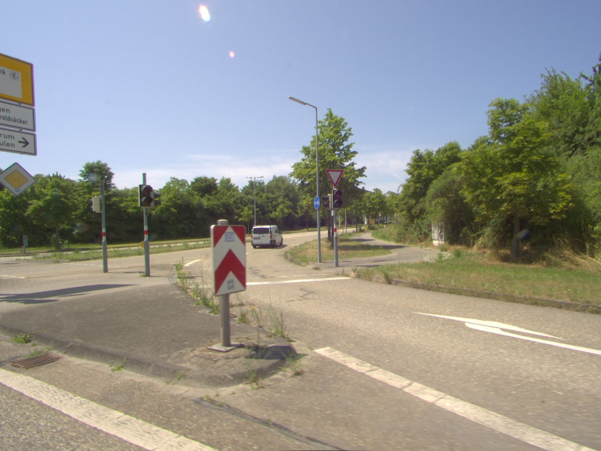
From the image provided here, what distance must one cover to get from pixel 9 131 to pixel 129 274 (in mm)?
5508

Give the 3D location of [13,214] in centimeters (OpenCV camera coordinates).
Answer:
(-3297, -117, 4447)

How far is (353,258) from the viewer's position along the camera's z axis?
61.8ft

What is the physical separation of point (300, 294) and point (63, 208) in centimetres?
3880

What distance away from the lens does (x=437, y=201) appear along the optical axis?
1941 cm

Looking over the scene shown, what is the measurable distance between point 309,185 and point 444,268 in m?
15.1

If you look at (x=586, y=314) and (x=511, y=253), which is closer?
(x=586, y=314)

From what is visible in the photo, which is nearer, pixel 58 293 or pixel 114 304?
pixel 114 304

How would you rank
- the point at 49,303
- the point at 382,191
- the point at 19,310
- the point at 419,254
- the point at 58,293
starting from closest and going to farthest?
the point at 19,310 < the point at 49,303 < the point at 58,293 < the point at 419,254 < the point at 382,191

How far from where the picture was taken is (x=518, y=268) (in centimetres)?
1262

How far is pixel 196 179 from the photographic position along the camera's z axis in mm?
76063

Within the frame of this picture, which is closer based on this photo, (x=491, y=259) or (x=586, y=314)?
(x=586, y=314)

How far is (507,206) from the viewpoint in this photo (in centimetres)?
1398

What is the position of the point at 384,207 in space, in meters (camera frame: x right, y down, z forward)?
(16.84, -3.47, 72.54)

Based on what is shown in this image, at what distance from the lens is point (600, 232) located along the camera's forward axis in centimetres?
1246

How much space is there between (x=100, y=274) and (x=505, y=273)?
14.1 m

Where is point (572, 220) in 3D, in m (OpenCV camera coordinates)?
(10.20, -0.21, 13.28)

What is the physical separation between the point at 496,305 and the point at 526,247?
11.2 metres

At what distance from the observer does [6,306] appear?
26.1 feet

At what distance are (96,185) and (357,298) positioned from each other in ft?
170

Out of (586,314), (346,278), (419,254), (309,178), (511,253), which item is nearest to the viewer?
(586,314)

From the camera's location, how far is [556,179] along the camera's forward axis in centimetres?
1348

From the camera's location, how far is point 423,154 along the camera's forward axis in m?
27.7
